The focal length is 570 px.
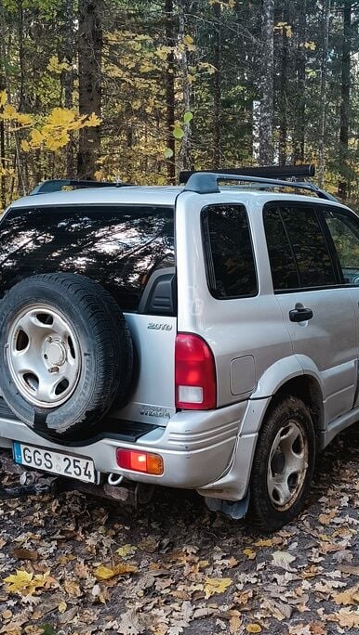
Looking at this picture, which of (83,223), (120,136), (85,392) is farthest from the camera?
(120,136)

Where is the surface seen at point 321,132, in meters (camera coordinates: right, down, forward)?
(3.90, -5.10, 15.48)

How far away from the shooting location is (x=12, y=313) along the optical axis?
9.68ft

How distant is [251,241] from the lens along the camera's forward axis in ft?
11.1

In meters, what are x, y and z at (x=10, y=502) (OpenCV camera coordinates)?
(-1.16, 1.28, 4.01)

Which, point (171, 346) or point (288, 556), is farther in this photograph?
point (288, 556)

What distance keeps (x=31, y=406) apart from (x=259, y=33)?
14581 mm

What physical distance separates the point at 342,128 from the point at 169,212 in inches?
609

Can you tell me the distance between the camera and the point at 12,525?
3.75 metres

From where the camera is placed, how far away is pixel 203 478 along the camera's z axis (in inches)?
115

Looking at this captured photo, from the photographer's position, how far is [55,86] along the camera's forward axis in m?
13.8

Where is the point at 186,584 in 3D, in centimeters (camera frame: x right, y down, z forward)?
(4, 146, 318)

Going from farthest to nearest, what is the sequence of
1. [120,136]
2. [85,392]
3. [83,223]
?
1. [120,136]
2. [83,223]
3. [85,392]

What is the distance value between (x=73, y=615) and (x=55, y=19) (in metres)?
12.2

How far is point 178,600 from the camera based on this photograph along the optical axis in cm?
306

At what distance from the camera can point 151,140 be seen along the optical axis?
14.8 metres

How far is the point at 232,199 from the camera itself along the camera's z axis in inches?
131

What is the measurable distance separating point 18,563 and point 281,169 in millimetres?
3320

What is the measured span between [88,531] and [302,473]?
142cm

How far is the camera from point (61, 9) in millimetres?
11922

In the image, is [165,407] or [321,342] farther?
[321,342]

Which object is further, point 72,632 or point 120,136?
point 120,136

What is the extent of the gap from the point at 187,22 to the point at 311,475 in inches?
431
